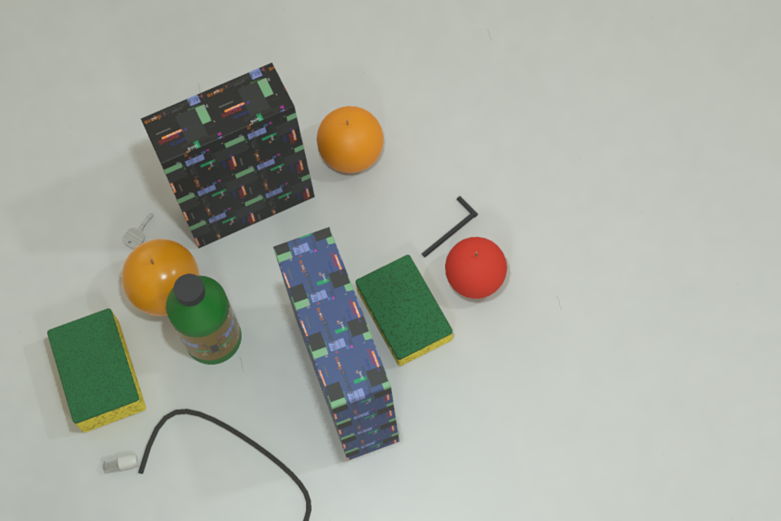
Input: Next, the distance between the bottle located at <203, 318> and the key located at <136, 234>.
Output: ~0.21 m
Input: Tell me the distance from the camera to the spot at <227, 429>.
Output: Estimated at 1.40 m.
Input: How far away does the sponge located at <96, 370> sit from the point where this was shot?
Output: Its depth is about 1.40 m.
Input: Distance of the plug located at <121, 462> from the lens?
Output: The plug located at <121, 462> sits about 1.38 m away.
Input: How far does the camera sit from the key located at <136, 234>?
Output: Estimated at 1.50 m.
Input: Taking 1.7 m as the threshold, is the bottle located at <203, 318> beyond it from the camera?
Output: no
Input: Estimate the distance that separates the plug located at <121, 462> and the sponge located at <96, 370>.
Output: About 0.10 m.
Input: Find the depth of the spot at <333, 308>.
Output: Maybe 1.25 m.
